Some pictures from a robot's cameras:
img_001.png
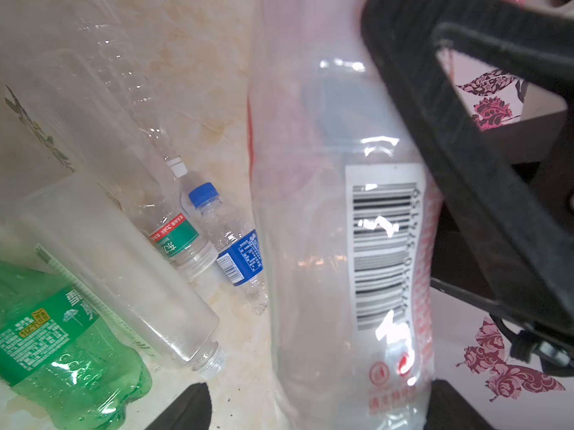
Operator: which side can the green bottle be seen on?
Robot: left
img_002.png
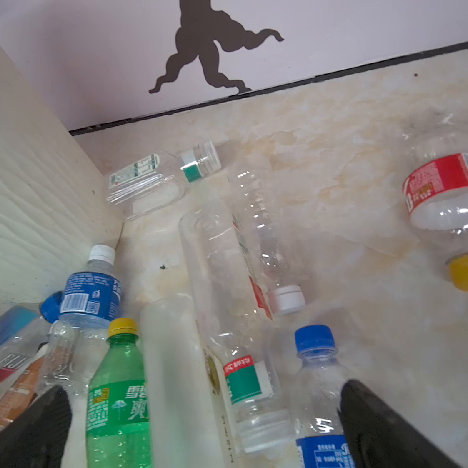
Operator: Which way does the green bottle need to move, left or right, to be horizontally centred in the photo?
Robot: right
